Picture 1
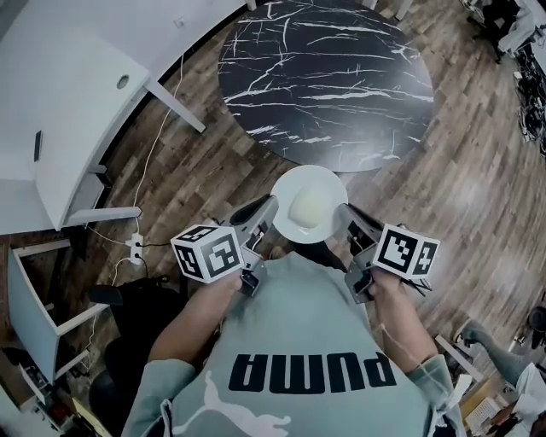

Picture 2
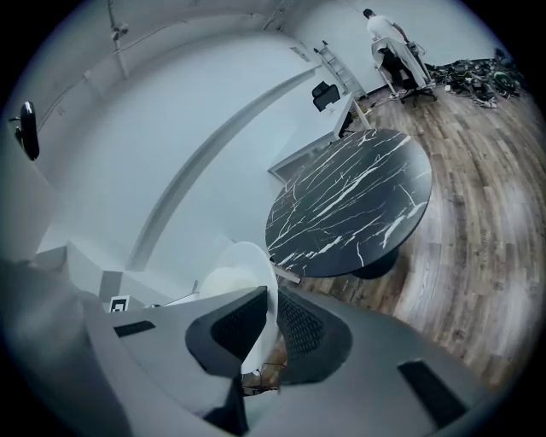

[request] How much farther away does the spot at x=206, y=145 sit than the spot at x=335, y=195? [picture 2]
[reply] Roughly 72.7 cm.
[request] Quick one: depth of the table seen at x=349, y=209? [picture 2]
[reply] Roughly 36.4 cm.
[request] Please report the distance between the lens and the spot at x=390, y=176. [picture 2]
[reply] Roughly 29.6 cm.
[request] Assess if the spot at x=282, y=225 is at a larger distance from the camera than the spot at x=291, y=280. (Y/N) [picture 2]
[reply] N.
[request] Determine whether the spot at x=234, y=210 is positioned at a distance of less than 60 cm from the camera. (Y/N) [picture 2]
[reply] N.
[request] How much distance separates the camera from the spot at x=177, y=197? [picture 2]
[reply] Roughly 111.1 cm.
